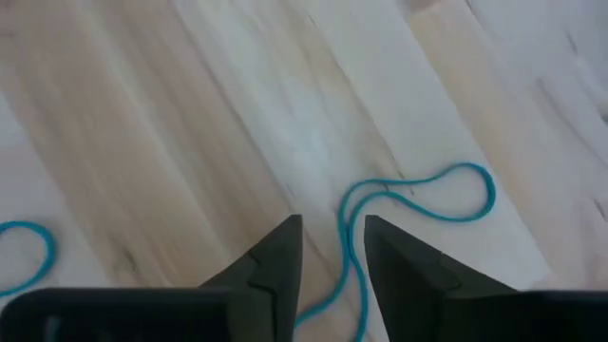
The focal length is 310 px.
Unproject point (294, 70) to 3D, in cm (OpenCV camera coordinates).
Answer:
(-0.5, -4.8, 14.4)

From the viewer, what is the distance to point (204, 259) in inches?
5.06

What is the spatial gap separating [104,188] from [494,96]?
191 mm

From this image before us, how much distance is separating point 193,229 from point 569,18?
0.761 feet

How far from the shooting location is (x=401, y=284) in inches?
2.99

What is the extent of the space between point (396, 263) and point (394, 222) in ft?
0.23

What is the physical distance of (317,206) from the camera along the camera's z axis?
139mm

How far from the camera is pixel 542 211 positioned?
0.519 feet

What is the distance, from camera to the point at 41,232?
12.0cm

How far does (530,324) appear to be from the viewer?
0.04 meters

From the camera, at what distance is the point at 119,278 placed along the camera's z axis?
12.2 cm

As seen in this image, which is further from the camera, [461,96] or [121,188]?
[461,96]

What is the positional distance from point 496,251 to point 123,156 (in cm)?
17.8

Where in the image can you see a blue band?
(417, 194)

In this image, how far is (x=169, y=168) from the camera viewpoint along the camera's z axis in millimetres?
130

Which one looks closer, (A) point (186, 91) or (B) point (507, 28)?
(A) point (186, 91)

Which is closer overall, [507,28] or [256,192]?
[256,192]

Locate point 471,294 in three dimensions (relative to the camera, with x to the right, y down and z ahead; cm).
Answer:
(3.1, 2.2, 5.6)
